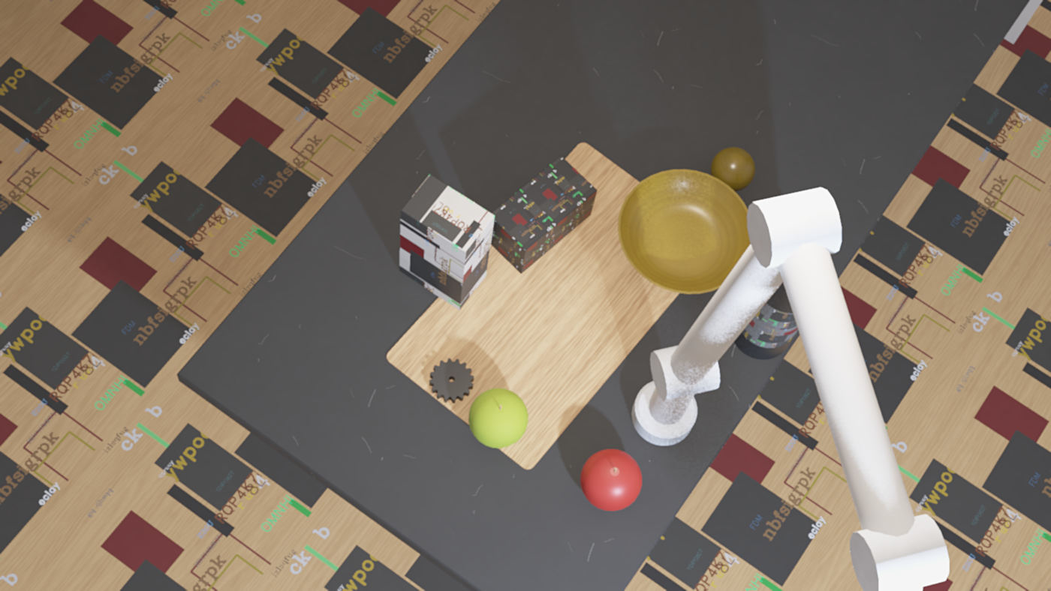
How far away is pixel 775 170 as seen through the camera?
2.120 m

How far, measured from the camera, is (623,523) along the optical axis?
1916 millimetres

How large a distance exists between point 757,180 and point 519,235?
348 mm

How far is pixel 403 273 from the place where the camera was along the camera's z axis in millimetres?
2016

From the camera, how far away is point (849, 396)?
134.6 cm

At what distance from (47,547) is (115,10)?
96.2cm

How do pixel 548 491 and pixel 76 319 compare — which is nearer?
pixel 548 491

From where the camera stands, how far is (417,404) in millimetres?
1954

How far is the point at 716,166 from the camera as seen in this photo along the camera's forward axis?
2.066 metres

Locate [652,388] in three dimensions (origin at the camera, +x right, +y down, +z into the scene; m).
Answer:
(0.152, 0.111, 1.949)

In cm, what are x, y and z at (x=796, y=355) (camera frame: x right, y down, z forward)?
(44.9, 10.0, 269.9)

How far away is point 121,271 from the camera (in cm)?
266.2

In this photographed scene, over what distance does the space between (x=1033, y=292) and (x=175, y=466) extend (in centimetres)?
145.7

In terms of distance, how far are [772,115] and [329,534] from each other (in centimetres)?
94.7

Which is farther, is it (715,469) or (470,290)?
(715,469)

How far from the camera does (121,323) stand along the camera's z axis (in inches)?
103.41

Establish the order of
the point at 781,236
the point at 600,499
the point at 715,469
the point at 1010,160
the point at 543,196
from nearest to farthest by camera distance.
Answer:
the point at 781,236
the point at 600,499
the point at 543,196
the point at 715,469
the point at 1010,160
